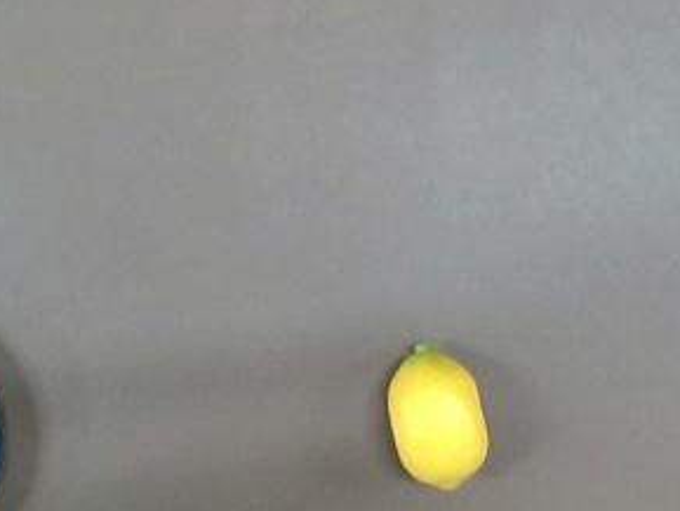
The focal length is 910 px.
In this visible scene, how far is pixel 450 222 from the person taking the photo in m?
0.599

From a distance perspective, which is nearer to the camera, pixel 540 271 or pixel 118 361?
pixel 540 271

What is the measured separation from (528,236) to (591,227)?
42 mm

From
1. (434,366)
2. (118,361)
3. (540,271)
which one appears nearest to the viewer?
(434,366)

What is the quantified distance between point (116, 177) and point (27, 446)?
19.4 centimetres

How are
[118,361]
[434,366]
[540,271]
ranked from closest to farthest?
1. [434,366]
2. [540,271]
3. [118,361]

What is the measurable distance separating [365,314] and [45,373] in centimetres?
22.1

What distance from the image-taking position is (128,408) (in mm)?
632

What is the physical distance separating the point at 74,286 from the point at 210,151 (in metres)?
0.129

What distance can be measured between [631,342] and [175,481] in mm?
322

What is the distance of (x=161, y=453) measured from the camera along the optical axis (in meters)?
0.630

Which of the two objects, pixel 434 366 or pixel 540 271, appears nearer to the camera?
pixel 434 366

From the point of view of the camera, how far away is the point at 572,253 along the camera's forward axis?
0.589m

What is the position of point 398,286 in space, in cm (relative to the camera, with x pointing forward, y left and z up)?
(60.5, -4.0, -2.1)

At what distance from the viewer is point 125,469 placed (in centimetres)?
63.4

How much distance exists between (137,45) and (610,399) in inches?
15.36

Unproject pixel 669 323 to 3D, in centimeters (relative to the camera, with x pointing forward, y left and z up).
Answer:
(58.2, -21.8, -4.5)

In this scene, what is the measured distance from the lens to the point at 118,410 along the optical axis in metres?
0.633

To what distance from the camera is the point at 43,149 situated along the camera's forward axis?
0.633 metres

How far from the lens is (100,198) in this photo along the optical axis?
24.77 inches

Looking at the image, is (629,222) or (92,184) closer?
(629,222)

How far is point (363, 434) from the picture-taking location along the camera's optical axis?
612 mm

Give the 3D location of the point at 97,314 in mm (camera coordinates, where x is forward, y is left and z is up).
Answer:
(632, 161, -40)
